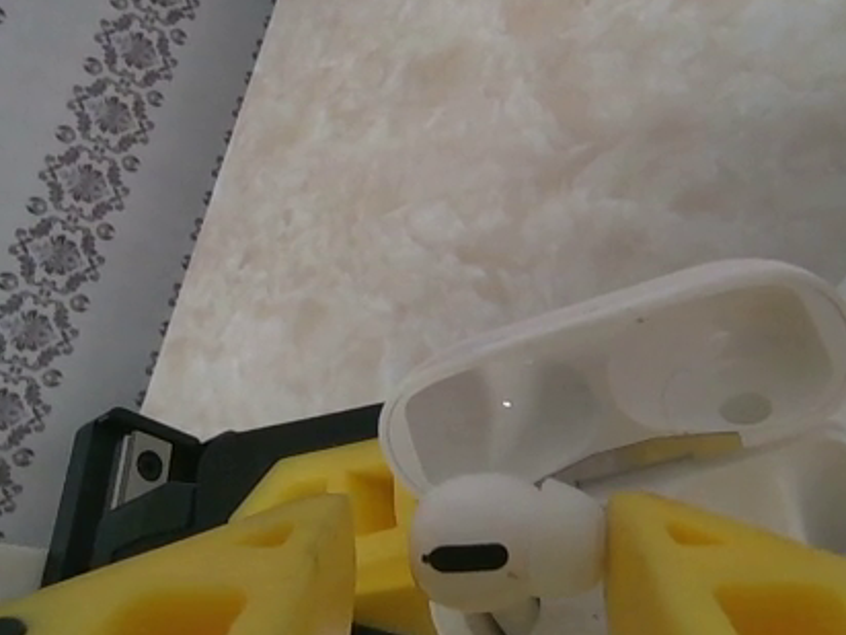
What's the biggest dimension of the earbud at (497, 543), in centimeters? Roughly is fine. I make the earbud at (497, 543) about 2 cm.
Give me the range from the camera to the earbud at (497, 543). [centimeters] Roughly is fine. Approximately 9 cm.
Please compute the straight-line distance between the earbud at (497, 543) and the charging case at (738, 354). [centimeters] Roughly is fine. Roughly 3 cm in a straight line.
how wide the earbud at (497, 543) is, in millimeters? Approximately 15 mm.
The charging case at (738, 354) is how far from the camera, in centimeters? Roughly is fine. About 9 cm.
